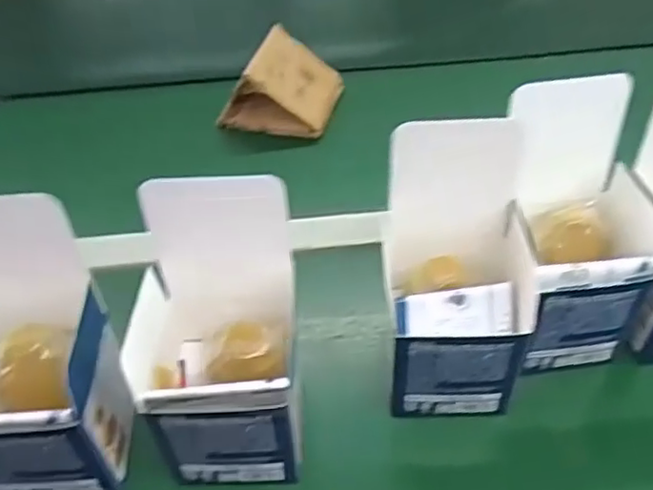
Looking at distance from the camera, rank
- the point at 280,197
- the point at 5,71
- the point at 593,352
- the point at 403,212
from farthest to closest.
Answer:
the point at 5,71, the point at 593,352, the point at 403,212, the point at 280,197

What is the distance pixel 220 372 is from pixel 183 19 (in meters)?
0.602

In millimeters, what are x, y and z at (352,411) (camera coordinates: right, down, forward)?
(19, 122, 459)

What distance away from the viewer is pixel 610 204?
428 mm

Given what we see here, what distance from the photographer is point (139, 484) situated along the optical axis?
412 mm

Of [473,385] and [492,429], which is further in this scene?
[492,429]

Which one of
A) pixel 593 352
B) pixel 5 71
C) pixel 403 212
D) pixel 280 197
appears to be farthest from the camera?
pixel 5 71

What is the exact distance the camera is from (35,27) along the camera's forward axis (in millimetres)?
742

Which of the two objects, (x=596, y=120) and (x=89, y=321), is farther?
(x=596, y=120)

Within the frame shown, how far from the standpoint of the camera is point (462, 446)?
1.508ft

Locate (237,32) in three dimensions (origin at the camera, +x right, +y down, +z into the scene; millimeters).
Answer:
(-125, -300, 886)

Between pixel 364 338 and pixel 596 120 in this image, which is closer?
pixel 596 120

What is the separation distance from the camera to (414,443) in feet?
1.503

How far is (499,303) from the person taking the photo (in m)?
0.398

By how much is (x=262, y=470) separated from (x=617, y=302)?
25.3cm

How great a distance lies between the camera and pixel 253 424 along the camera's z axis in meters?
0.354

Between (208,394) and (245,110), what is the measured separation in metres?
0.420

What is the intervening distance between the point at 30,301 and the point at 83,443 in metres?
0.093

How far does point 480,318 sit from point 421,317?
0.126 ft

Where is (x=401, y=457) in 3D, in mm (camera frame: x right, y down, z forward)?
(55, 154, 455)

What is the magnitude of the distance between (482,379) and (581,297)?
83 millimetres

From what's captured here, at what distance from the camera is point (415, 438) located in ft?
1.507

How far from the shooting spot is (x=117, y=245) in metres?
0.379
